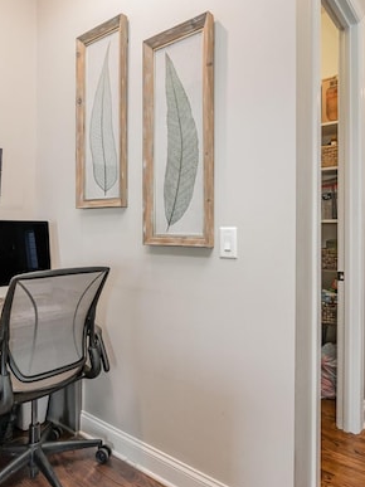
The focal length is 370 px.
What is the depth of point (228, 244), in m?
1.547
